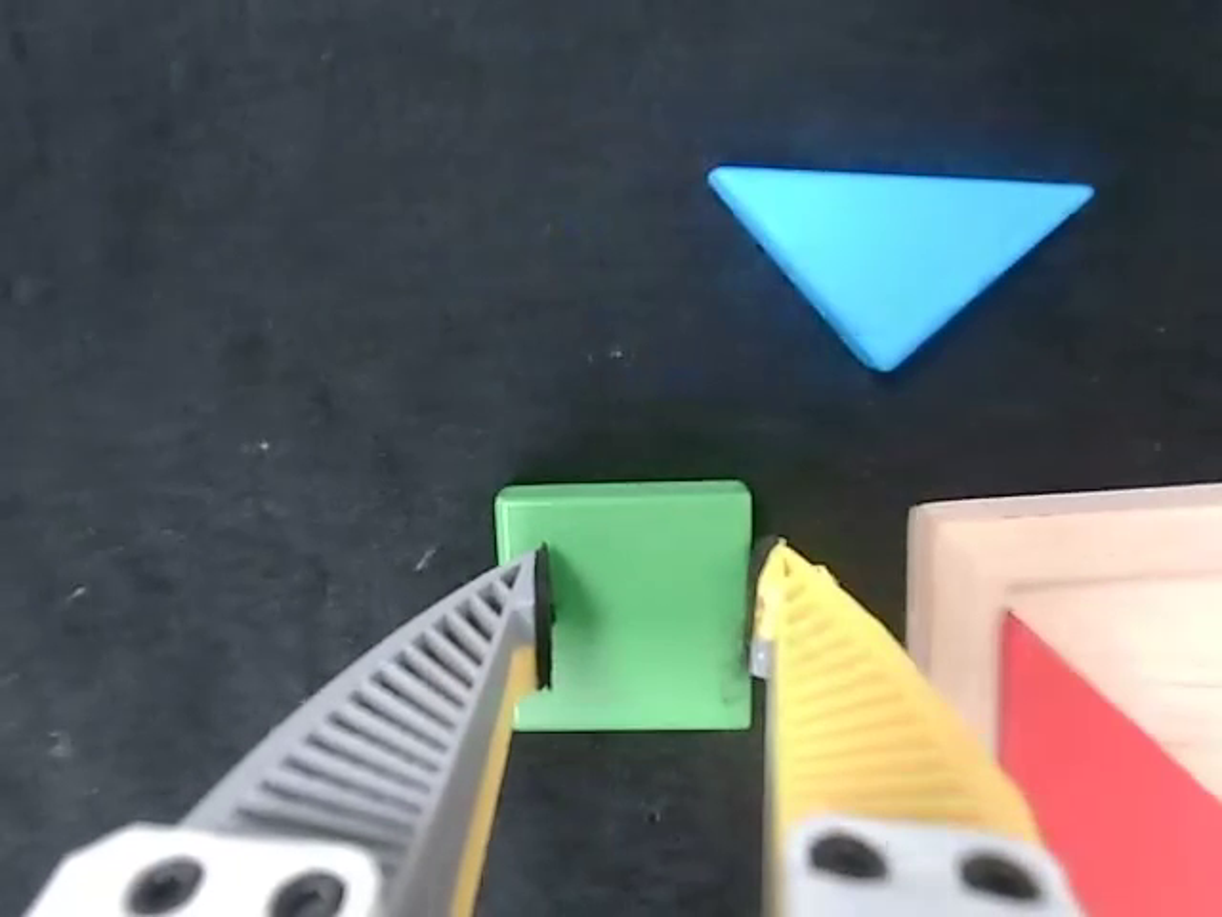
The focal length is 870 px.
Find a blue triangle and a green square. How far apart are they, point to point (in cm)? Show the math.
Blue triangle: pixel (898, 237), depth ≈ 10.7 cm
Green square: pixel (640, 545), depth ≈ 11.6 cm
Offset across the image ≈ 5.0 cm
Depth offset = 11.6 - 10.7 = 0.9 cm
Straight-line distance = sqrt(offset across the image^2 + depth offset^2) = sqrt(5.0^2 + 0.9^2) = 5.1 cm
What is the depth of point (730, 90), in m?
0.111
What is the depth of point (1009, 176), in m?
0.112
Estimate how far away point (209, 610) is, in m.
0.127
